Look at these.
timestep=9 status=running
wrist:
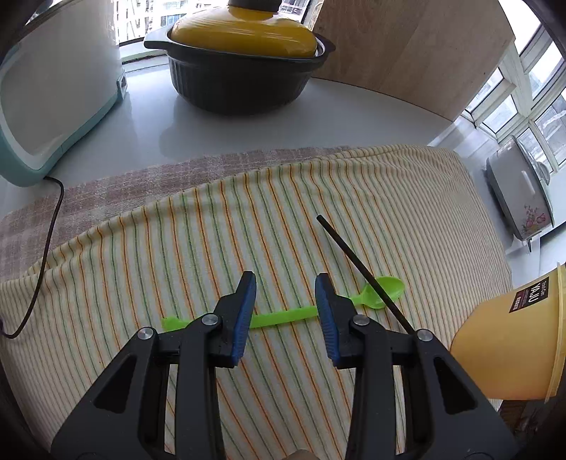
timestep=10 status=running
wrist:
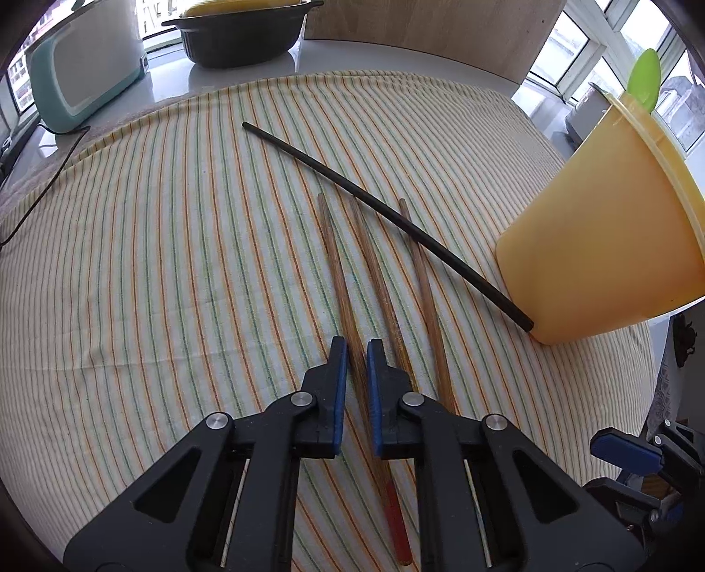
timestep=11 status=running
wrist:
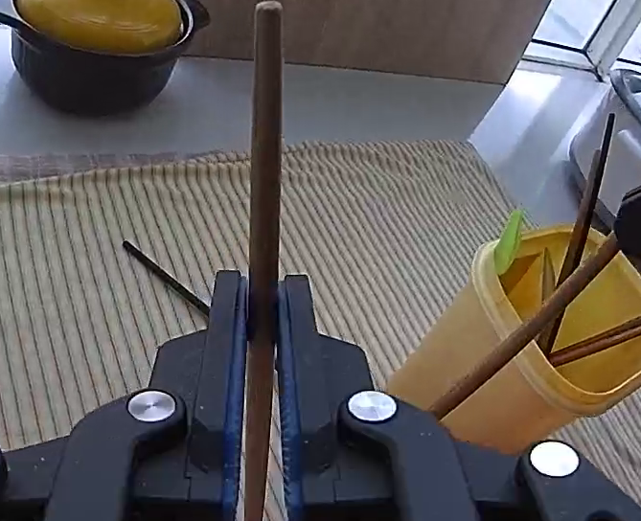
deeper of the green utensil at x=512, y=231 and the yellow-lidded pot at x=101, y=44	yellow-lidded pot
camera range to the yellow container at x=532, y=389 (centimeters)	28.3
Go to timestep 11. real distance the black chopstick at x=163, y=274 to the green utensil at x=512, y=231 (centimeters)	22.5
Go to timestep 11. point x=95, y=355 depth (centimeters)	33.5
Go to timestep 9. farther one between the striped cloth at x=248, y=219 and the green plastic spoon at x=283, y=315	striped cloth
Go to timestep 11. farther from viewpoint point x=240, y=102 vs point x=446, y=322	point x=240, y=102
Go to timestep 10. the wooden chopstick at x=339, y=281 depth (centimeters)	13.7
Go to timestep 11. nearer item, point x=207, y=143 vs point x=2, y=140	point x=2, y=140
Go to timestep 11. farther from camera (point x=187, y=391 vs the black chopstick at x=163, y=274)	black chopstick at x=163, y=274
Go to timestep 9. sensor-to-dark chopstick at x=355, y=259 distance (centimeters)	15.3
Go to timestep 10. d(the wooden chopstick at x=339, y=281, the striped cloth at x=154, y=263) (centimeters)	10.4
